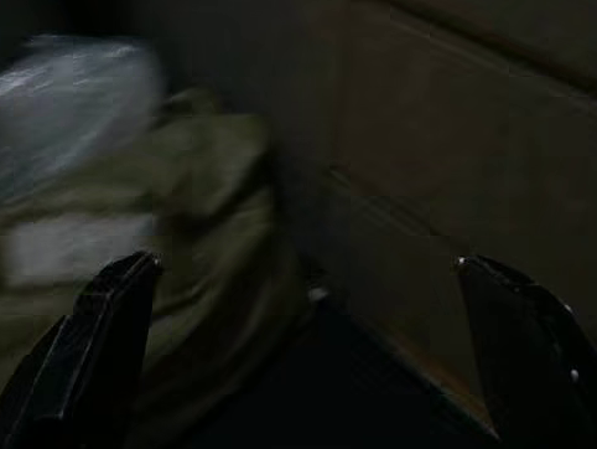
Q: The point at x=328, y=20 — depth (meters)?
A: Around 0.550 m.
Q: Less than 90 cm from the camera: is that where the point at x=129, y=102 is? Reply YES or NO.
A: YES.
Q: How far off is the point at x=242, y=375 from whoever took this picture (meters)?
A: Around 0.765 m.
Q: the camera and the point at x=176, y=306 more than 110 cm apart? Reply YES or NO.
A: NO.
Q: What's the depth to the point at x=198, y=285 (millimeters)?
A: Around 592 mm.
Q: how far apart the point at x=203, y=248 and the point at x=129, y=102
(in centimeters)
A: Around 21.8 cm.
